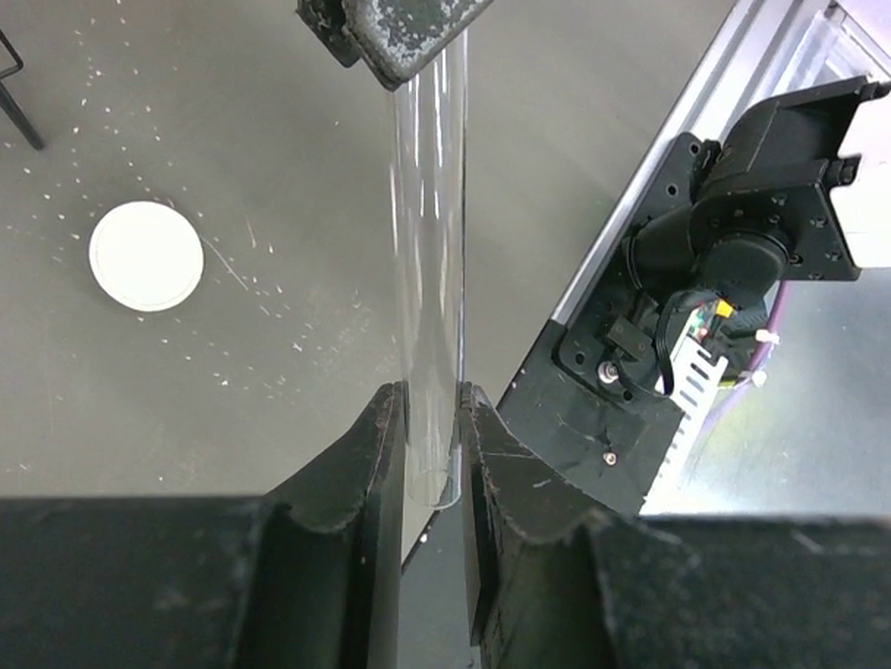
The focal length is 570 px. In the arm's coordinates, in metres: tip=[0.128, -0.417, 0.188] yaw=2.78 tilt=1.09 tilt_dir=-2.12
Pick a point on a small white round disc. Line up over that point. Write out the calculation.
Small white round disc: at (147, 253)
Going straight down, the gripper lands at: (433, 400)
Error right in the image: about -0.097 m
Error up in the image: about 0.079 m
Image right, in the arm's axes = (cos(yaw), sin(yaw)) = (cos(2.78), sin(2.78)) = (-0.935, 0.354)
Image up, in the arm's axes = (-sin(yaw), cos(yaw)) = (-0.354, -0.935)
Move = error right * image right + error up * image up = -0.097 * (-0.935, 0.354) + 0.079 * (-0.354, -0.935) = (0.063, -0.108) m
Target = tip + move = (0.128, -0.417) + (0.063, -0.108) = (0.191, -0.525) m
Distance to move = sqrt(0.063^2 + (-0.108)^2) = 0.125 m
Lined up to begin with (within 0.02 m)? 0.125 >= 0.02, so no
